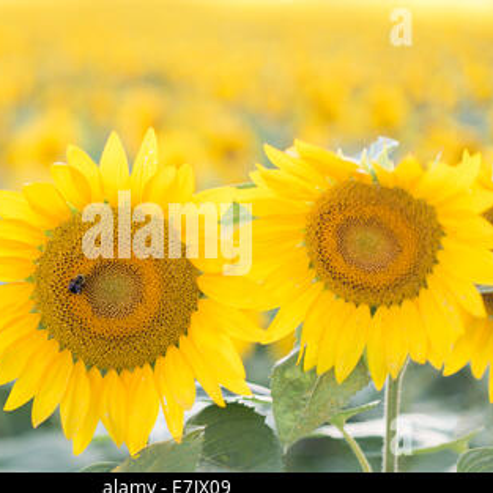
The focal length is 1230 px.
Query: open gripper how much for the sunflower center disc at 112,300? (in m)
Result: 0.107 meters
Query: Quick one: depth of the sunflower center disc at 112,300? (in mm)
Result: 826 millimeters
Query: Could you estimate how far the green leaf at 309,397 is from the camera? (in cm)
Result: 76.6 centimeters
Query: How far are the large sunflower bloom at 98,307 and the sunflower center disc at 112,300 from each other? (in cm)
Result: 1.1 centimeters
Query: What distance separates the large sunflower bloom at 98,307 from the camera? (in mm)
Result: 823 millimeters
